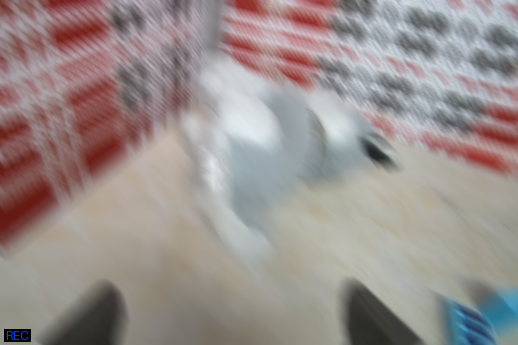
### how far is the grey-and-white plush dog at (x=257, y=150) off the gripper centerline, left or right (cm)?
right by 2 cm

